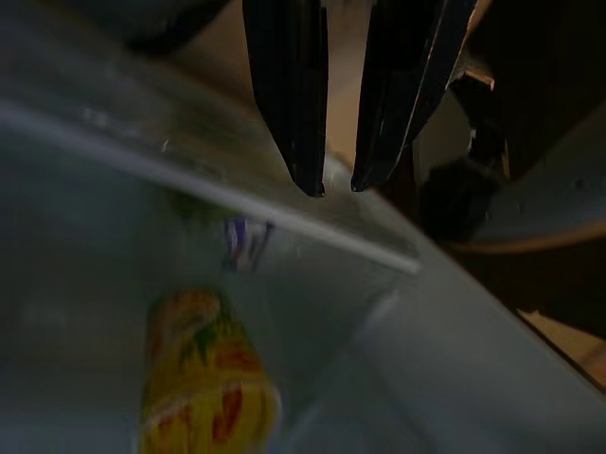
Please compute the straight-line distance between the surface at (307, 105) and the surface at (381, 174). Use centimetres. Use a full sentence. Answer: Measured point to point, the surface at (307, 105) and the surface at (381, 174) are 2.9 cm apart.
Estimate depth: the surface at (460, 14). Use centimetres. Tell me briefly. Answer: The depth of the surface at (460, 14) is 6.1 cm.
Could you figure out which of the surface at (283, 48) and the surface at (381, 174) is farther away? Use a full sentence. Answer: In terms of distance to the camera, between the surface at (283, 48) and the surface at (381, 174) the larger belongs to the surface at (381, 174).
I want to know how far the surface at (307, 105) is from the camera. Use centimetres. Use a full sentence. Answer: The range from the camera to the surface at (307, 105) is 7.3 cm.
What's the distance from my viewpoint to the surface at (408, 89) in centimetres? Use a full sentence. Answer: From the viewpoint of this photo, the surface at (408, 89) is 7.1 cm away.
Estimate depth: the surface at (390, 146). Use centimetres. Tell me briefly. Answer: The depth at the surface at (390, 146) is 8.4 cm.
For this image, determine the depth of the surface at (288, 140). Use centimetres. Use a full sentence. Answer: The distance from the camera to the surface at (288, 140) is 8.1 cm.
